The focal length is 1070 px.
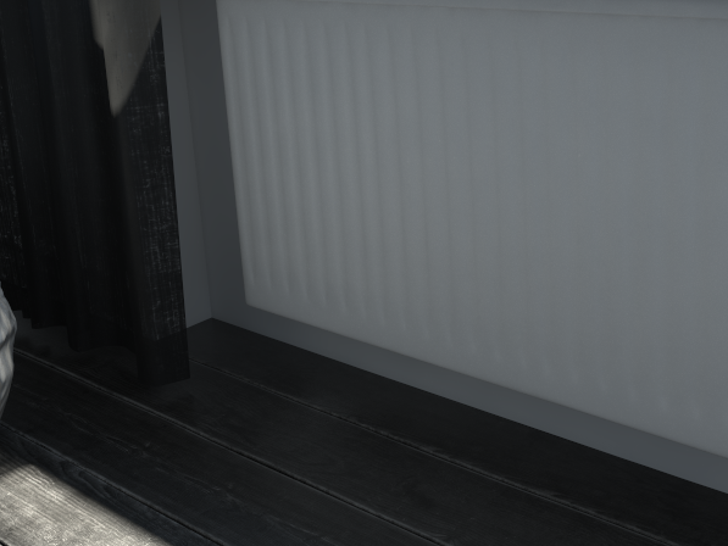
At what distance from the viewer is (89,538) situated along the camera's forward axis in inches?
61.1

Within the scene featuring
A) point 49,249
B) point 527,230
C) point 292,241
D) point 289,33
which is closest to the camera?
point 527,230

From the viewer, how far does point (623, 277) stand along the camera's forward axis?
55.4 inches

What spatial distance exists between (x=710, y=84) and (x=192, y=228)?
47.9 inches

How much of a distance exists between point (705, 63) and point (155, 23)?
36.3 inches

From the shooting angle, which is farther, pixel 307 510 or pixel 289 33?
pixel 289 33

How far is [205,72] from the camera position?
204 cm

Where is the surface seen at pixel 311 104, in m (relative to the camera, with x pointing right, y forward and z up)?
(-0.09, 1.73, 0.27)

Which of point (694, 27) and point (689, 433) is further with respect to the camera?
point (689, 433)

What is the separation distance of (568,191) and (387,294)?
1.36ft

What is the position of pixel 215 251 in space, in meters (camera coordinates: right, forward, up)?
(-0.30, 2.19, 0.05)

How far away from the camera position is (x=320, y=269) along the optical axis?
6.03 feet

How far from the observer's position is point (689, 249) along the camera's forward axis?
133cm

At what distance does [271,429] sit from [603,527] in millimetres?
580

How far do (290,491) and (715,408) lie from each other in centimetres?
62

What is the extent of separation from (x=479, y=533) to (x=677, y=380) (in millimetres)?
334

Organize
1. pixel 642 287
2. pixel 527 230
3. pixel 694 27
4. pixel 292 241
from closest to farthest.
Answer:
pixel 694 27
pixel 642 287
pixel 527 230
pixel 292 241

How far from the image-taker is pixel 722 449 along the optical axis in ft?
4.54

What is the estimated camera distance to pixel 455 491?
5.18 feet

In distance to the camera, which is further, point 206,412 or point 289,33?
point 206,412

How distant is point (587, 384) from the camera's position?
1.51m

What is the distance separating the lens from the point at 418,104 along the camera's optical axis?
1.57 metres

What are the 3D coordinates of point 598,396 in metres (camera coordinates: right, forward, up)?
(0.32, 1.50, -0.17)
